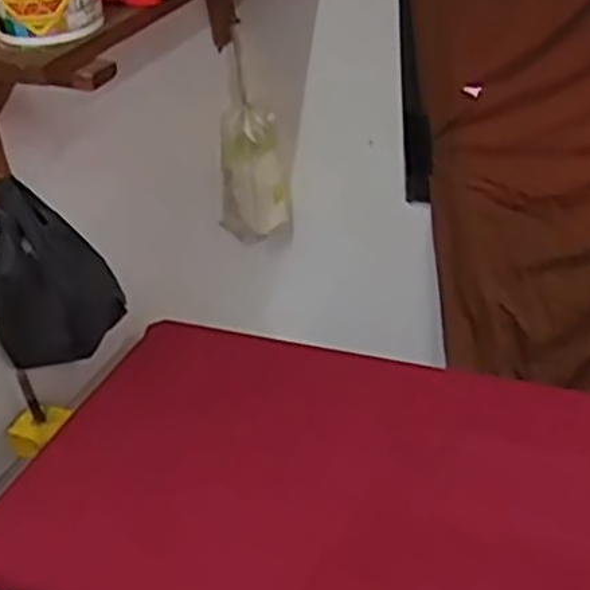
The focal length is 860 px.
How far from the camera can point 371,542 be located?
955 millimetres

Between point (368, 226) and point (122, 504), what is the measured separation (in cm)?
75.3

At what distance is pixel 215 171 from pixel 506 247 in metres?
0.506

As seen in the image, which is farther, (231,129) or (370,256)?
(370,256)

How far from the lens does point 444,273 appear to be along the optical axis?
1.489m

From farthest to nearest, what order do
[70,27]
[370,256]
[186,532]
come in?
1. [370,256]
2. [186,532]
3. [70,27]

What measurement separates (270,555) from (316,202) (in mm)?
767

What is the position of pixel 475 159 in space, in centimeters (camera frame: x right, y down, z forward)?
(28.6, -21.6, 135.3)

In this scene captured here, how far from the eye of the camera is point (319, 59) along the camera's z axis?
1379mm

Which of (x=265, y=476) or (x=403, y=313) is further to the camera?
(x=403, y=313)

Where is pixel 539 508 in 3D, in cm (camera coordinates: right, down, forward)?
(24.7, 21.6, 87.2)

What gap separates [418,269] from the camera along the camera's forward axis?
159.4cm

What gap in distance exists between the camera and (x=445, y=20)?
4.009ft

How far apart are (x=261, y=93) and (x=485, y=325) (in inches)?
21.90

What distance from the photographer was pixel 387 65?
130.9 centimetres

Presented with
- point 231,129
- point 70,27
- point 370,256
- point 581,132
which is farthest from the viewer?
point 370,256

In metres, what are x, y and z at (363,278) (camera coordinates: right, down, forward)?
(0.134, -0.032, 1.666)

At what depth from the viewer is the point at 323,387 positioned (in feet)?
3.313

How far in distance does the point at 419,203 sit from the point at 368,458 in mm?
621

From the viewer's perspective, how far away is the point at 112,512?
100.5 cm

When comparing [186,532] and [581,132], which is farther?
[581,132]

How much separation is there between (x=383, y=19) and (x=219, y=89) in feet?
0.972

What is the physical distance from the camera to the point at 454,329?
1.534 m
